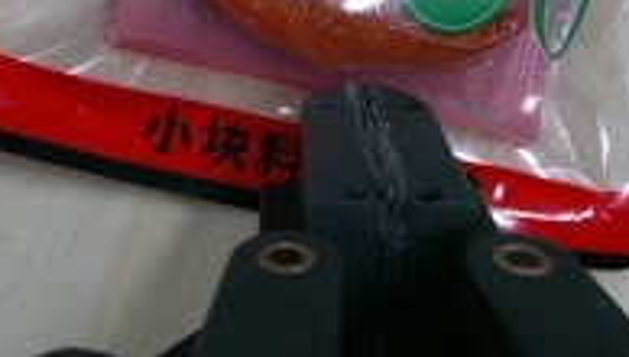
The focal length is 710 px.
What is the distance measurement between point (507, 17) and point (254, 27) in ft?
0.13

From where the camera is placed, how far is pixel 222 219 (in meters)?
0.11

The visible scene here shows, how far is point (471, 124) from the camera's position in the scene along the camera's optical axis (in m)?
0.11

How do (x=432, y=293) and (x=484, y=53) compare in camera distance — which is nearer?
(x=432, y=293)

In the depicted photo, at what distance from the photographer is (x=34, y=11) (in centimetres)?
11.0

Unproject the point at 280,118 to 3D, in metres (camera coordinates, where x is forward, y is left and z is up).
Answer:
(0.103, 0.005, 0.009)

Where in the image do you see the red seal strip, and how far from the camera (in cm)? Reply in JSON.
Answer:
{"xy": [261, 137], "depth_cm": 10.4}

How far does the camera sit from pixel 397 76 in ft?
0.33

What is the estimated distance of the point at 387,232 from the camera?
72mm

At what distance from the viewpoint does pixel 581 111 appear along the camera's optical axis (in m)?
0.12

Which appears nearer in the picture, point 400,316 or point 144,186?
point 400,316

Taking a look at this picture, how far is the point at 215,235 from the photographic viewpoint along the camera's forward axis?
0.11 m

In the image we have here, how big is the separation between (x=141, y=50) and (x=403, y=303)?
0.196ft

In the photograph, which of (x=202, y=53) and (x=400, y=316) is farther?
(x=202, y=53)

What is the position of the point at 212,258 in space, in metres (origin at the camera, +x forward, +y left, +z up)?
(0.110, 0.016, -0.012)

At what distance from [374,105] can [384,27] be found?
15 mm

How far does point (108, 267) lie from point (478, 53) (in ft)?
0.21

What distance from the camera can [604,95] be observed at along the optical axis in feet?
0.41
